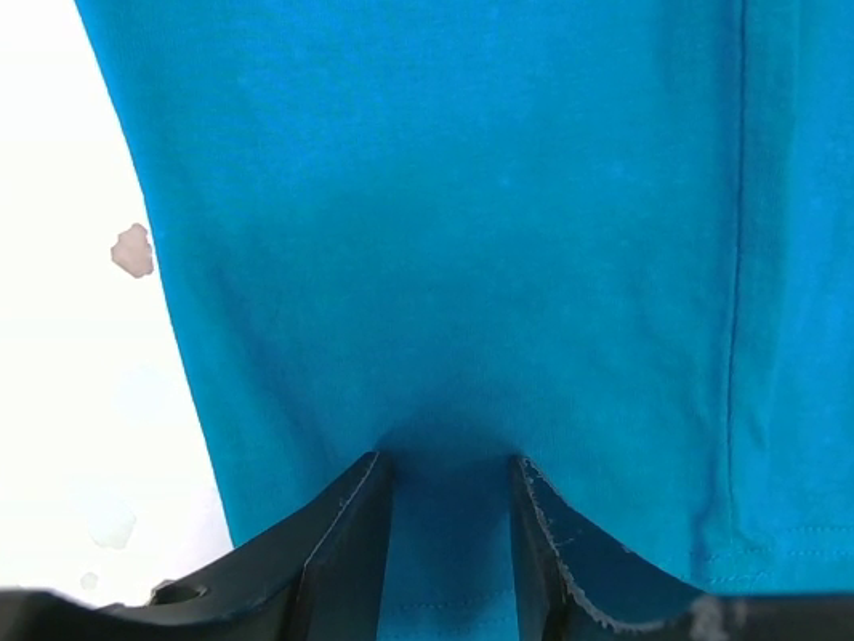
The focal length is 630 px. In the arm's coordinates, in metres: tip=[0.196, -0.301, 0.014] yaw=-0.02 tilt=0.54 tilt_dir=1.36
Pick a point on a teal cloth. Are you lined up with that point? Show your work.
Teal cloth: pixel (620, 229)
Going straight down, the gripper lands at: (446, 454)
Error right in the image ≈ 0.041 m
Error up in the image ≈ 0.055 m
Image right, in the arm's axes = (cos(yaw), sin(yaw)) = (cos(-0.02), sin(-0.02)) = (1.000, -0.020)
Image up, in the arm's axes = (-sin(yaw), cos(yaw)) = (0.020, 1.000)
Move = error right · image right + error up · image up = 0.041 · (1.000, -0.020) + 0.055 · (0.020, 1.000) = (0.042, 0.054) m
Target = tip + move = (0.196, -0.301) + (0.042, 0.054) = (0.238, -0.247) m
Distance to move = √(0.042² + 0.054²) = 0.068 m
Lined up (within 0.02 m)? 0.068 ≥ 0.02, so no
